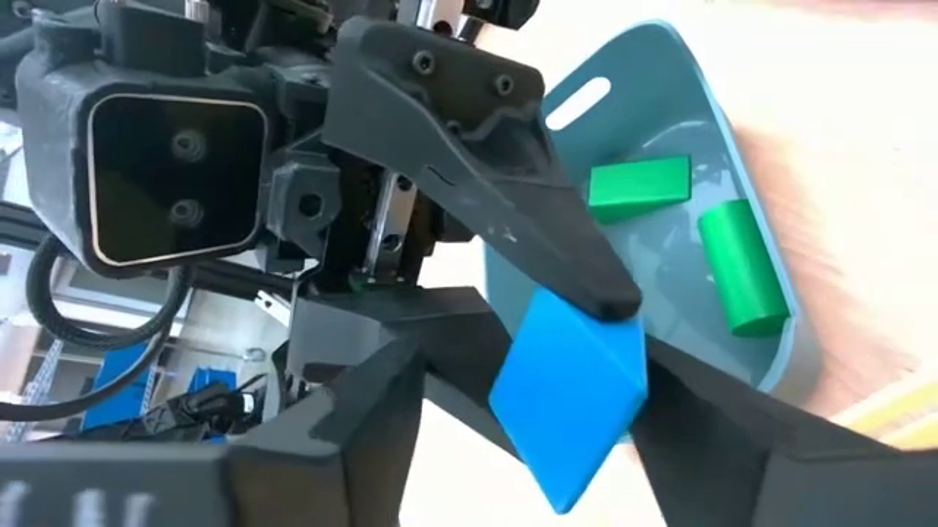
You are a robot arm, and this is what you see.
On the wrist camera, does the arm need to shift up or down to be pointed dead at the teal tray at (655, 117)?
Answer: up
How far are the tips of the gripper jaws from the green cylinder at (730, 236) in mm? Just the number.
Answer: 163
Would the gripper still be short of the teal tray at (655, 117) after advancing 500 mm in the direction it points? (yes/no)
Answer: no
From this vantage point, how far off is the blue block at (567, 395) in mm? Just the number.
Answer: 79
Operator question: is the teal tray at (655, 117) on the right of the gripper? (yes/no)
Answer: yes
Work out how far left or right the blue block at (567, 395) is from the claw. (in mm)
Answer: right: 6
